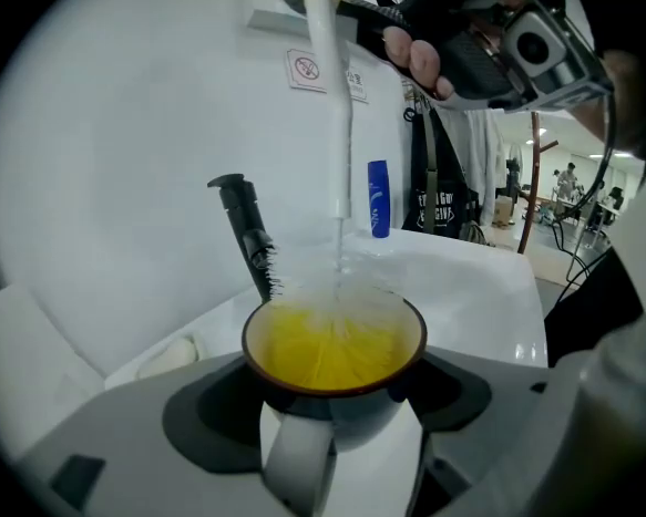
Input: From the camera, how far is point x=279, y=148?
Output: ~289 mm.
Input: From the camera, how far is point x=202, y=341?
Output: ~199 mm.
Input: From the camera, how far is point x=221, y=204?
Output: ~254 mm.
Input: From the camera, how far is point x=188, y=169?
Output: ~208 mm.
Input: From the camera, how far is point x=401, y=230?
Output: ~418 mm.
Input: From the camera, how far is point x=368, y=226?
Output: ~476 mm.
